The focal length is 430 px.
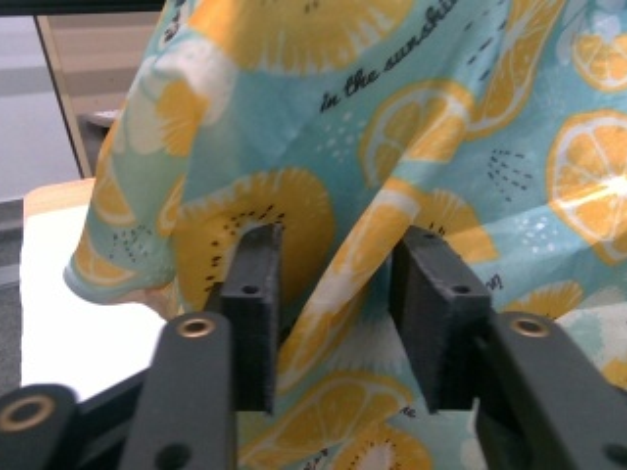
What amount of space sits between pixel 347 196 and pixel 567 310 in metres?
0.110

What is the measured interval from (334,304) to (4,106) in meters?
1.462

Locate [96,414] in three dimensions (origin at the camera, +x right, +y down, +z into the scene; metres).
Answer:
(-0.033, 0.027, 0.062)

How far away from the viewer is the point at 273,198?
96 mm

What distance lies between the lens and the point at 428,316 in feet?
0.275

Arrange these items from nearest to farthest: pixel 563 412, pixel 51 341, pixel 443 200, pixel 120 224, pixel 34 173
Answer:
pixel 563 412
pixel 120 224
pixel 443 200
pixel 51 341
pixel 34 173

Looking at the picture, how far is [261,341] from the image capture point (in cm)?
7.5

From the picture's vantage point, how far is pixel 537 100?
144 millimetres

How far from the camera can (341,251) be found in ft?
0.319

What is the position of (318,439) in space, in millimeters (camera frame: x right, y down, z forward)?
(1, 67, 139)

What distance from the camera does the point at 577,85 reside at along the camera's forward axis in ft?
0.488

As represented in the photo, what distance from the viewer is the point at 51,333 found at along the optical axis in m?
0.312

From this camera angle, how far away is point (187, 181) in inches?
3.45

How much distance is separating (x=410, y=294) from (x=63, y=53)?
4.803 feet

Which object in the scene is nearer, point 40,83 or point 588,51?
point 588,51

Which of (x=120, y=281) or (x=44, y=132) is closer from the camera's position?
(x=120, y=281)

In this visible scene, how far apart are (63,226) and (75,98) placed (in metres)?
1.097
